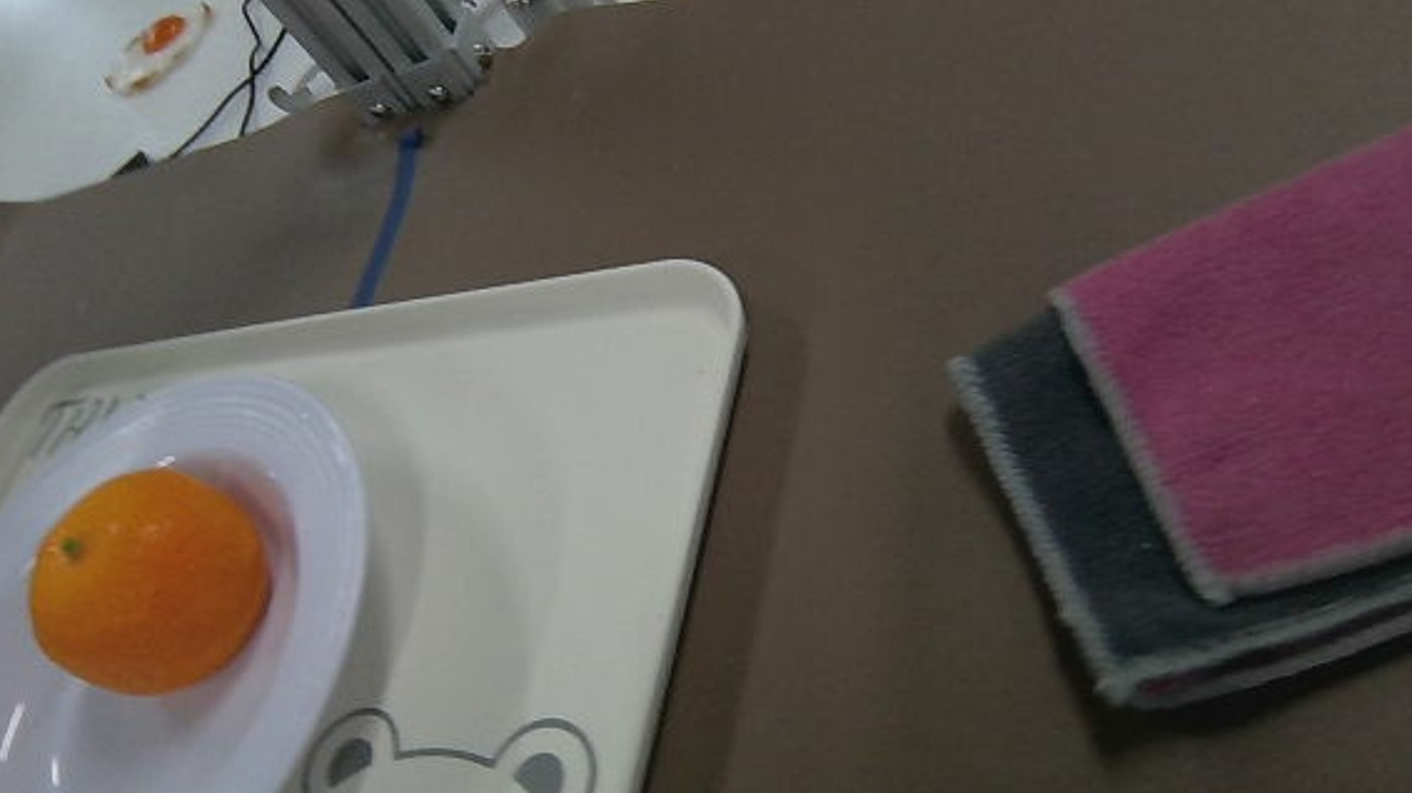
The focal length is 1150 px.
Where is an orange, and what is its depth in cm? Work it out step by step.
Location: (153, 579)
Endpoints: (115, 691), (187, 474)
Apparent span = √((187 - 115)² + (691 - 474)²) = 229 px
Actual span ≈ 7.4 cm
Depth = focal length · actual span / apparent span = 1150 · 7.4 / 229 = 37.2 cm
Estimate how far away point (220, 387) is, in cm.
43.7
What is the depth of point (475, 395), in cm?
43.5
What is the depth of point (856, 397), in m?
0.34
